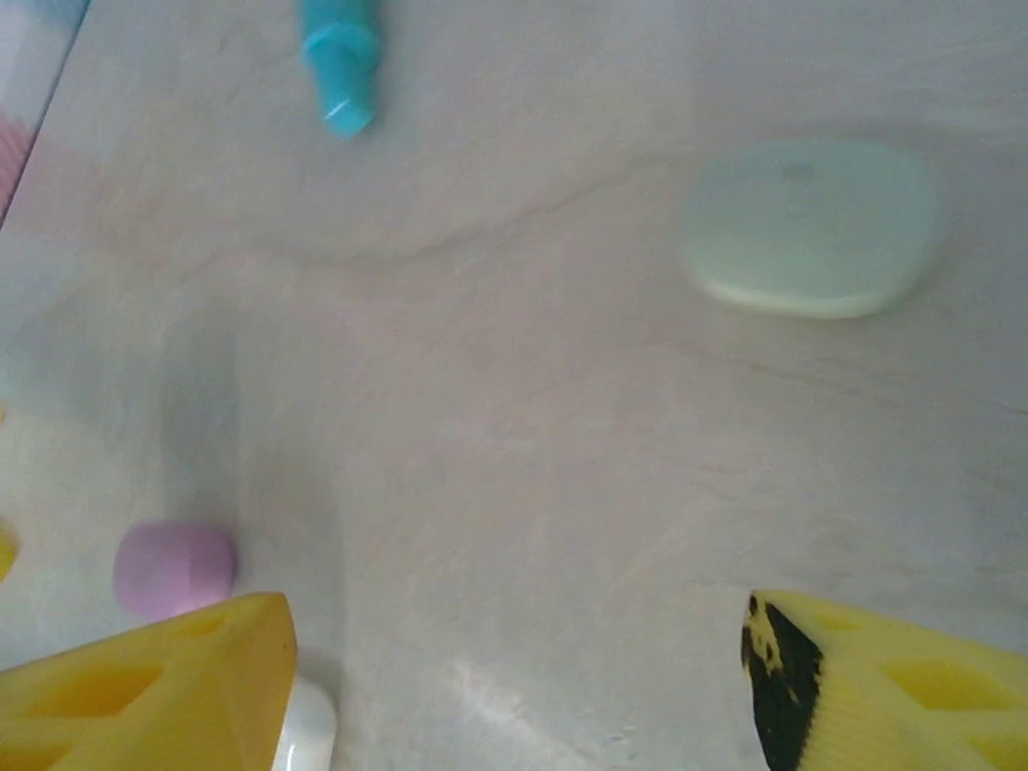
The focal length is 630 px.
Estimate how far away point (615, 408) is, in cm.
19.3
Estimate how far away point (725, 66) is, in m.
0.195
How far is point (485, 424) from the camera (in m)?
0.218
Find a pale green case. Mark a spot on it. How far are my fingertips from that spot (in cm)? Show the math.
Where the fingertips would meet: pixel (516, 625), depth ≈ 9.3 cm
Pale green case: pixel (808, 225), depth ≈ 14.7 cm
Forward = object depth - fingertip depth = 14.7 - 9.3 = 5.4 cm
Right of the fingertips ≈ 6.9 cm
Down from the fingertips ≈ -7.3 cm
Straight-line distance = √(forward² + right² + down²) = √(5.4² + 6.9² + (-7.3)²) = 11.4 cm
